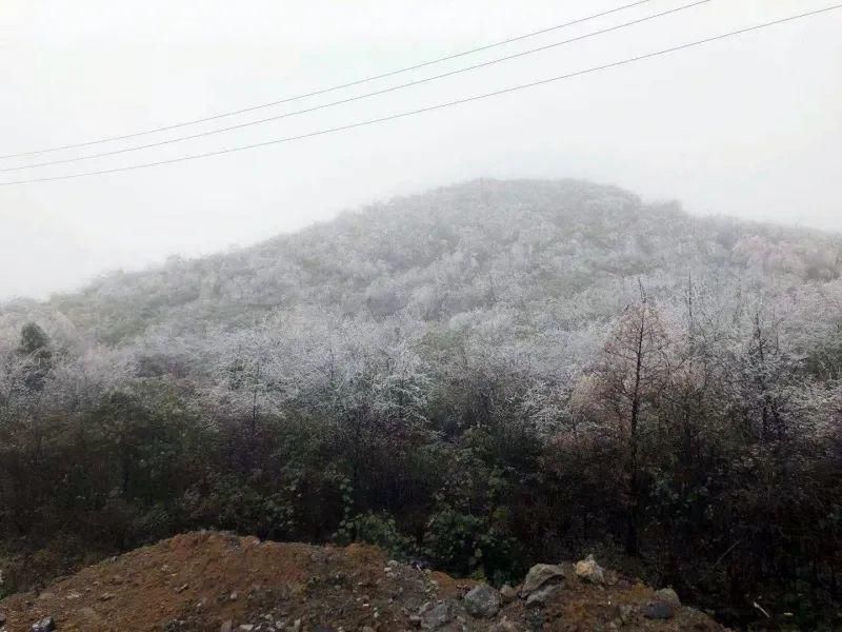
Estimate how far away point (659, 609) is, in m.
5.691
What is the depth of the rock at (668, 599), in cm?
598.4
